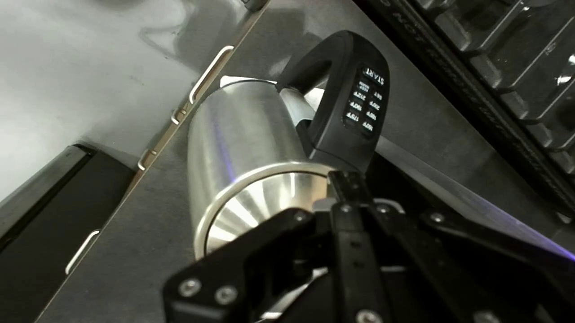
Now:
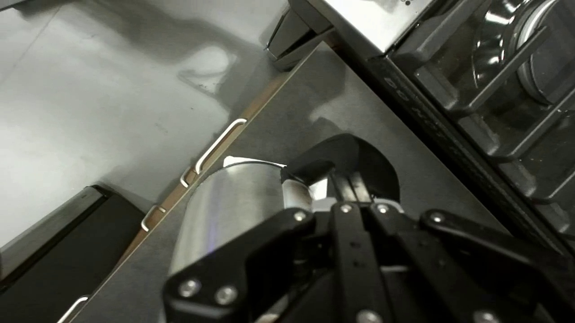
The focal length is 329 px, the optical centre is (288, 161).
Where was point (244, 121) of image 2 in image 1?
[232, 48]
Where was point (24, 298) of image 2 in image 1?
[31, 248]
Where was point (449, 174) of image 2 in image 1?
[427, 82]
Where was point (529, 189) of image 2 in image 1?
[496, 81]
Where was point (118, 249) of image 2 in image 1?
[112, 202]
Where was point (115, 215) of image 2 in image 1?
[102, 171]
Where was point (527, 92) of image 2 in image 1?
out of view
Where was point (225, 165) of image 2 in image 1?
[222, 85]
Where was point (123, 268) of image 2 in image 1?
[136, 191]
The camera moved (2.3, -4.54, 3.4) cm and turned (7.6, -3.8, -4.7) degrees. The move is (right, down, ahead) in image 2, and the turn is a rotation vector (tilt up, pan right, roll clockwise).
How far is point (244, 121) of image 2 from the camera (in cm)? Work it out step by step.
In image 1: (232, 48)
Lens distortion: small
With the camera's turn undone = (232, 48) rotated by (-7.6, 3.8, 4.7) degrees = (263, 92)
Disparity in y = 92 - 121 = -29 px
Pixels from centre = 92 - 161 = -69 px
Depth = (focal length * move down - pixels from centre * move ahead) / disparity = (329 * (-4.54) - (-69) * 3.4) / (-29) = (-1493.66 - (-234.6)) / (-29) = -1259.06 / (-29) = 43.4 cm
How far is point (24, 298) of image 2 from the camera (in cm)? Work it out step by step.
In image 1: (31, 248)
Lens distortion: small
With the camera's turn undone = (31, 248) rotated by (-7.6, 3.8, 4.7) degrees = (47, 270)
Disparity in y = 270 - 298 = -28 px
Pixels from centre = 270 - 161 = 109 px
Depth = (focal length * move down - pixels from centre * move ahead) / disparity = (329 * (-4.54) - 109 * 3.4) / (-28) = (-1493.66 - 370.6) / (-28) = -1864.26 / (-28) = 66.6 cm
